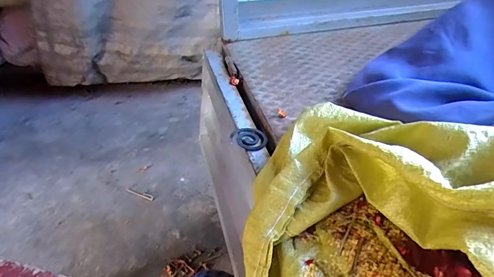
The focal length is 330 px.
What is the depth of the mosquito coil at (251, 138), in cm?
58.4
